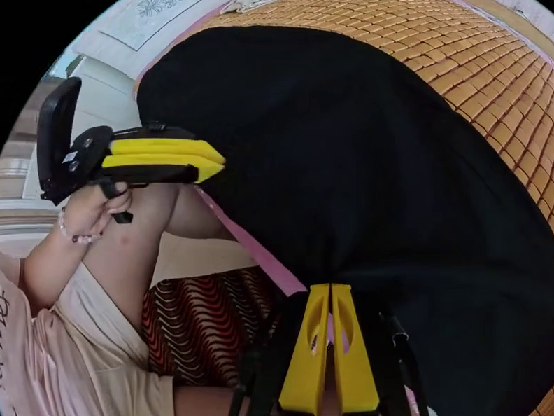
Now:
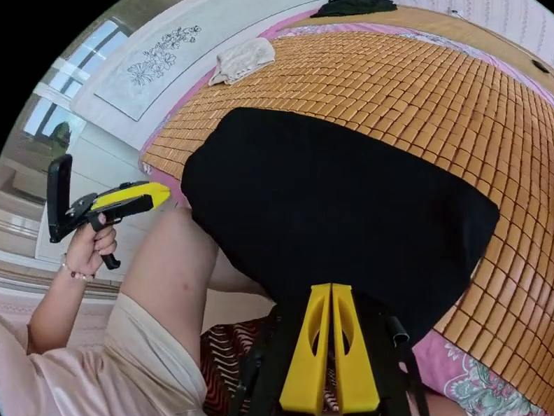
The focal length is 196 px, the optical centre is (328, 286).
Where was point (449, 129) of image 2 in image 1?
[491, 98]
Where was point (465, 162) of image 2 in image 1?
[505, 140]
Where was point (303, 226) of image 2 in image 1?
[267, 168]
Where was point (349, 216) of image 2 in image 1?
[332, 163]
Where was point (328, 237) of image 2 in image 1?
[296, 188]
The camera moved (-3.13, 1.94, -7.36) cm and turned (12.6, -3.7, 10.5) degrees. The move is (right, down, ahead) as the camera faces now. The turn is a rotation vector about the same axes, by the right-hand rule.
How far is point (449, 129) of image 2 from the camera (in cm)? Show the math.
Match in image 1: (491, 98)
Lens distortion: too large to triangulate
Depth ≈ 25.0 cm
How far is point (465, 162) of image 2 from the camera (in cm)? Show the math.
Match in image 1: (505, 140)
Lens distortion: too large to triangulate
Depth ≈ 23.8 cm
